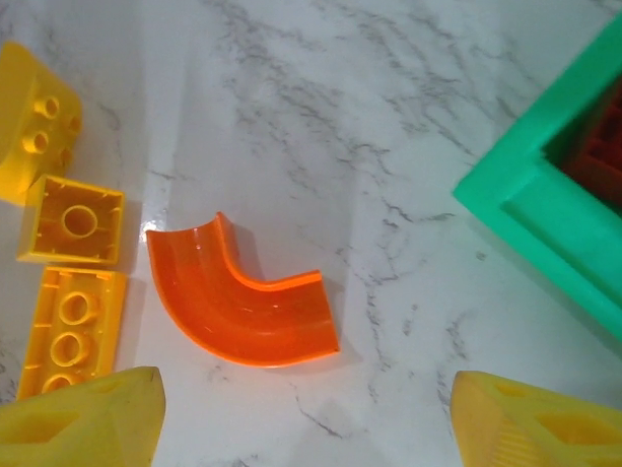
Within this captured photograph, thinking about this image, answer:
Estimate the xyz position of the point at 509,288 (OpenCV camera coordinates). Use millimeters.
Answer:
(81, 23, 164)

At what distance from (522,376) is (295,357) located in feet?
0.294

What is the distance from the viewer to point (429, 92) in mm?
184

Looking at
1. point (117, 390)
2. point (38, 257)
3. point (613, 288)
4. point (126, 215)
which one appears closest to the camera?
point (117, 390)

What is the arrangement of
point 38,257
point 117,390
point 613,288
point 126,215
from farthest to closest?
point 126,215
point 38,257
point 613,288
point 117,390

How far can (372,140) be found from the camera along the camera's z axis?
180mm

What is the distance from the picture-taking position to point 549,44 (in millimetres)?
186

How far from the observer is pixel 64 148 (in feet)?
0.580

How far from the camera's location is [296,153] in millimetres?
181

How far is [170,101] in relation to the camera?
0.190 metres

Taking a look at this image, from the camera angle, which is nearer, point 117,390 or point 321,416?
point 117,390

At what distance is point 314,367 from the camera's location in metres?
0.161

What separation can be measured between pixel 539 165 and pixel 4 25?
258 mm

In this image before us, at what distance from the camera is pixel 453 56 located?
187 mm

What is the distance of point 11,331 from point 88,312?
0.045 m

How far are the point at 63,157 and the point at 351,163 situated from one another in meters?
0.130

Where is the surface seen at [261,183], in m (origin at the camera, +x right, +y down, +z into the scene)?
(-0.022, -0.022, 0.178)

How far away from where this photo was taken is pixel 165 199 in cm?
17.9

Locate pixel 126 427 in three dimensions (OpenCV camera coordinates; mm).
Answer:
(-36, 38, 76)

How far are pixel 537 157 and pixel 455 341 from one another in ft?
0.252

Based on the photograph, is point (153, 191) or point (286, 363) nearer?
point (286, 363)

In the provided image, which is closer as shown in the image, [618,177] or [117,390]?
[117,390]

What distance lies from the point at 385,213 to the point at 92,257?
122 millimetres
